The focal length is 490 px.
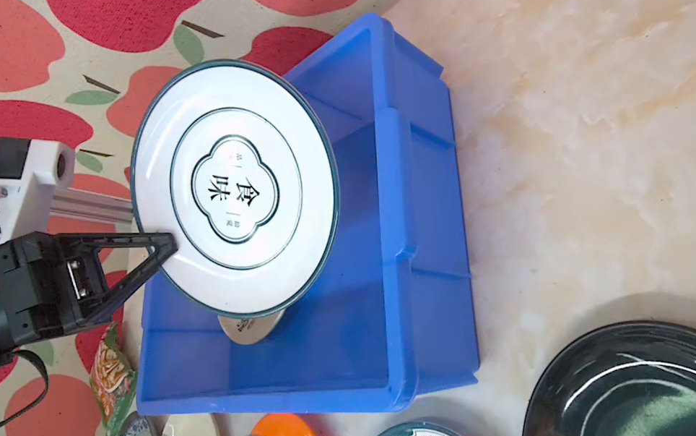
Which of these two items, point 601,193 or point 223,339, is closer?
point 601,193

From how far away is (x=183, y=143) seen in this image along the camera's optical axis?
407 mm

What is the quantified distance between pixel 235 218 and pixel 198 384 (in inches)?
9.26

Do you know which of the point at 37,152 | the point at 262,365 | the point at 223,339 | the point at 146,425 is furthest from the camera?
the point at 146,425

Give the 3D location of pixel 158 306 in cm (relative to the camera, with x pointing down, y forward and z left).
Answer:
(8.5, 54.2, 19.5)

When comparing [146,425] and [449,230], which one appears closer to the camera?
[449,230]

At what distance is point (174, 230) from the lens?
42.1cm

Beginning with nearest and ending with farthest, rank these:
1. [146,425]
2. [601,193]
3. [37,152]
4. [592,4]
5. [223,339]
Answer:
[601,193]
[592,4]
[37,152]
[223,339]
[146,425]

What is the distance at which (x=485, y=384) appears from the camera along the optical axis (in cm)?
33.1

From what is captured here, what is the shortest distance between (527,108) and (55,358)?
83.6 cm

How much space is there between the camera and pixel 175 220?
1.376 feet

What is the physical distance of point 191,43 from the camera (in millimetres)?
581

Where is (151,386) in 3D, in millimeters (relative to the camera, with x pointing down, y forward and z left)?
(155, 520, 192)

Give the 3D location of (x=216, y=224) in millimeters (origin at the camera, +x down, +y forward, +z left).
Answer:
(3, 404, 103)

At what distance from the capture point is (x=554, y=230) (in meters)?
0.308

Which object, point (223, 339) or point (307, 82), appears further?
point (223, 339)

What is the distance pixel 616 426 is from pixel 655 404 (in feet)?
0.079

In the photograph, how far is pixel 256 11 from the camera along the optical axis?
0.537 meters

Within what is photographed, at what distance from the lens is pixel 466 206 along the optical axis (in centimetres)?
36.4

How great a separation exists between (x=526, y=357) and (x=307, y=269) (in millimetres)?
158

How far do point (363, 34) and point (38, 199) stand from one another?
275 millimetres

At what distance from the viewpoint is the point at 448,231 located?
1.114ft

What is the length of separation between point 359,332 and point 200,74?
0.234m
